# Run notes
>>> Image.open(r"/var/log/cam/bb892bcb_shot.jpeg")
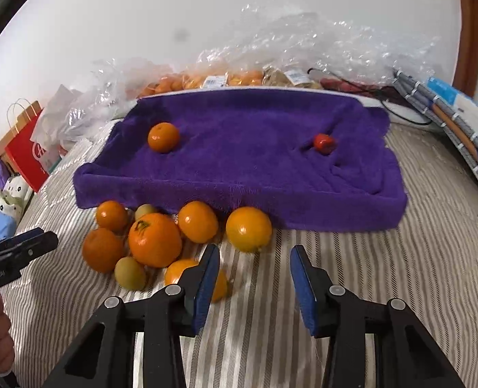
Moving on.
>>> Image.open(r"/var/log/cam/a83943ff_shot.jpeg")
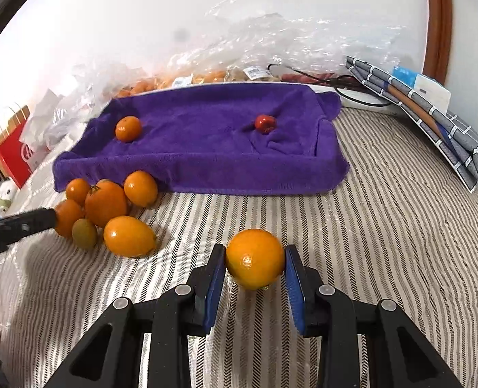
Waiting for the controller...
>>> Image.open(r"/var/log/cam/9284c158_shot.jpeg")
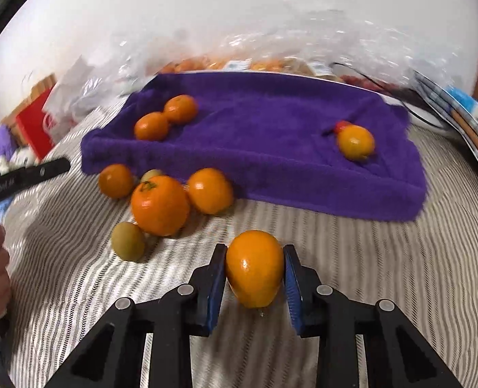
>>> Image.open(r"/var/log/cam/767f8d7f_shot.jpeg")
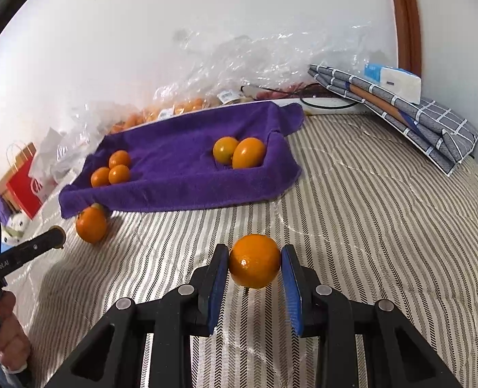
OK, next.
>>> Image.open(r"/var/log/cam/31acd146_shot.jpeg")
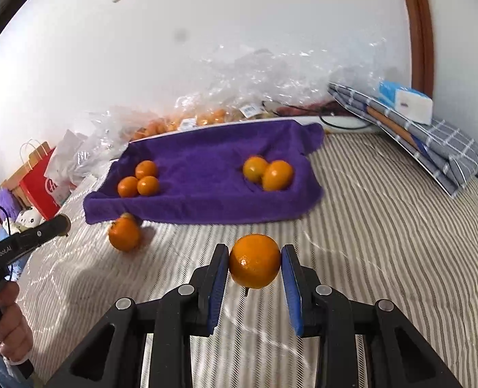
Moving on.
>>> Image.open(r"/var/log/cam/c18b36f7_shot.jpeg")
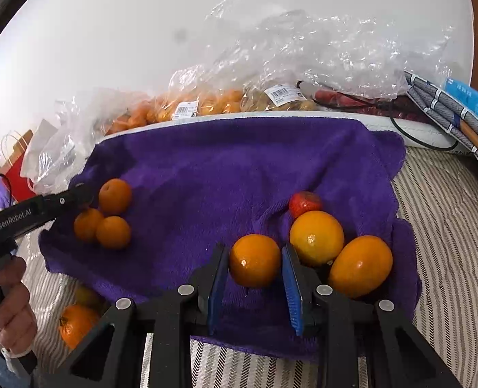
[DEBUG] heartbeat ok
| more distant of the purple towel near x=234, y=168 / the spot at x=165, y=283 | the purple towel near x=234, y=168 |
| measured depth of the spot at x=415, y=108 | 7.5 inches |
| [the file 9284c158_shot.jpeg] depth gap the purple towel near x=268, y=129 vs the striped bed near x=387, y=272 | 4.4 inches |
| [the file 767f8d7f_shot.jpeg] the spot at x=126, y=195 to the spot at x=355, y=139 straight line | 12.3 inches |
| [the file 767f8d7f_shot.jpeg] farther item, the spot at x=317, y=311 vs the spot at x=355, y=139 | the spot at x=355, y=139 |
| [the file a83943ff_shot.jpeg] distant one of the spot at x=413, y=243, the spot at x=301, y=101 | the spot at x=301, y=101 |
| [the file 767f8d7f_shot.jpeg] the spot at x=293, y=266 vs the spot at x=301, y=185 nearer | the spot at x=293, y=266 |
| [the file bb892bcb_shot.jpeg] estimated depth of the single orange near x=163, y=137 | 9.4 inches |
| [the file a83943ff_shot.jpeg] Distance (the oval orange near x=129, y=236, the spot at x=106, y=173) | 4.0 inches |
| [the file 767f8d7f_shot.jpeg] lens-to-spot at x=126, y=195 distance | 8.7 inches |
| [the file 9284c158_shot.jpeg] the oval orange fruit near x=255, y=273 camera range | 3.7 inches |
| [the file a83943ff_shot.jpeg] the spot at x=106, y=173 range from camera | 7.6 inches |
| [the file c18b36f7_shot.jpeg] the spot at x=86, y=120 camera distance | 11.0 inches |
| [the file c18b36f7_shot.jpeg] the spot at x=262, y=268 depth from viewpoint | 4.2 inches |
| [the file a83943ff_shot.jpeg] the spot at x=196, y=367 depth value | 3.5 inches |
